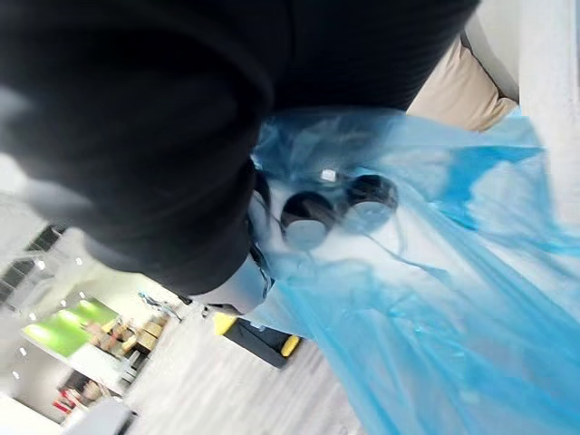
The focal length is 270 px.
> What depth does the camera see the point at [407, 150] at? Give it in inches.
Roughly 4.7in from the viewpoint.
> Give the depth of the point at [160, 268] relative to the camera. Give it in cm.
That's 6.8cm.
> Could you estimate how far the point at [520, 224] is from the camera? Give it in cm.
The camera is 14.2cm from the point at [520, 224].
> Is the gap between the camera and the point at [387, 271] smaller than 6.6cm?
No.
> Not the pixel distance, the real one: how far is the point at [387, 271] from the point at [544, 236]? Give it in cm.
I'd say 8.9cm.
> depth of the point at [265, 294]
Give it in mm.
It's about 124mm away.
